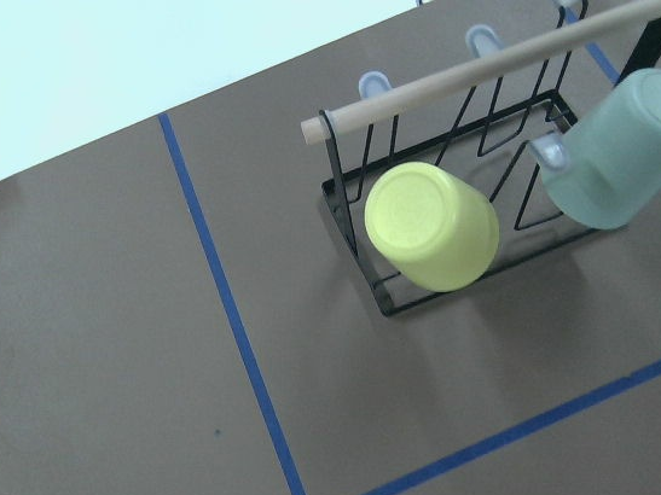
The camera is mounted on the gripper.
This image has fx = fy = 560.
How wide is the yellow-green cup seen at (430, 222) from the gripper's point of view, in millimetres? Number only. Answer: 64
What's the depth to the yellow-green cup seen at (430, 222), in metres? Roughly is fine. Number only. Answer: 0.32
